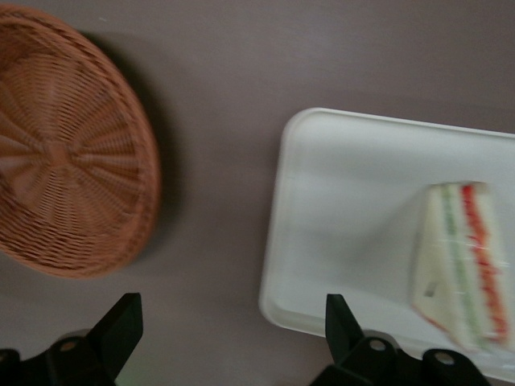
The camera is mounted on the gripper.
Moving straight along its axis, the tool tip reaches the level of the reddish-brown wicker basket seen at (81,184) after 0.230 m.
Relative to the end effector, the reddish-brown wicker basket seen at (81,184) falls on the left.
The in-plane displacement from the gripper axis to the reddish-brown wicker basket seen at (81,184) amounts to 0.207 m to the left and 0.031 m up.
